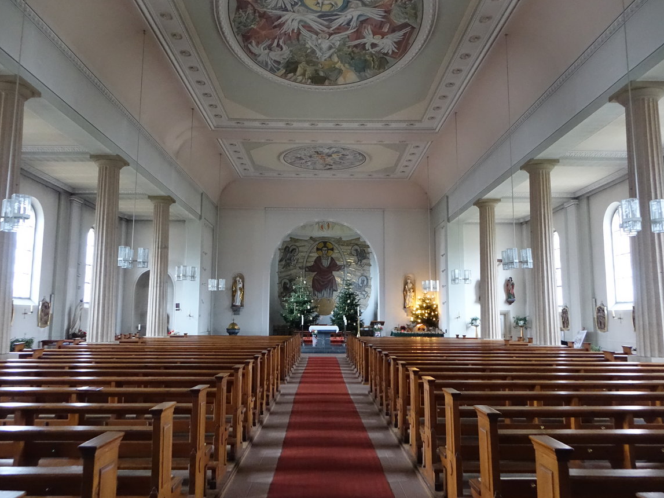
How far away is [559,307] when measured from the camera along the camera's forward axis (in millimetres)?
18311

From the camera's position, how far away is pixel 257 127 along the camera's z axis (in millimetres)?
14646

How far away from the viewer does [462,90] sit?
12076 millimetres

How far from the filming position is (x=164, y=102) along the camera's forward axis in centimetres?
1239

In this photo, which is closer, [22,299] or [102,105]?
[102,105]

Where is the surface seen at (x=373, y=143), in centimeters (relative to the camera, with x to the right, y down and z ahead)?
(126, -324, 1577)

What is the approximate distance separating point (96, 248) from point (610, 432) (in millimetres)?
10643

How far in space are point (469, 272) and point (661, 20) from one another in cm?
945

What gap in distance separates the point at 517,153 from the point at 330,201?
34.0ft

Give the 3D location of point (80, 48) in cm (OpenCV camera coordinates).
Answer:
(-429, -341, 873)

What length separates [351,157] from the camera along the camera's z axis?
18.1 metres

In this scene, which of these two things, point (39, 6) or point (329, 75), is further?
point (329, 75)

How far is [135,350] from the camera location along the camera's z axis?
313 inches

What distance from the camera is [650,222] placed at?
7.06 meters

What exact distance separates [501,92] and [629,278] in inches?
294

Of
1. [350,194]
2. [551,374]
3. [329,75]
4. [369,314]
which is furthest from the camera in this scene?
[369,314]

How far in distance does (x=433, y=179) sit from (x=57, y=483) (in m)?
18.3

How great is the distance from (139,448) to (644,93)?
8.11m

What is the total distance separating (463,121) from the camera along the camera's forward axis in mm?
13886

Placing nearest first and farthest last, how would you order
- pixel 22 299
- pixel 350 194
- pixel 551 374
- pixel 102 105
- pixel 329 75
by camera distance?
pixel 551 374 → pixel 102 105 → pixel 329 75 → pixel 22 299 → pixel 350 194

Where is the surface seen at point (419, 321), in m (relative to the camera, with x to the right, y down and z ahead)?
(3.34, 2.77, 19.73)

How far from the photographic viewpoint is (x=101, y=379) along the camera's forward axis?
14.0ft

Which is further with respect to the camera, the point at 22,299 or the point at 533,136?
the point at 22,299
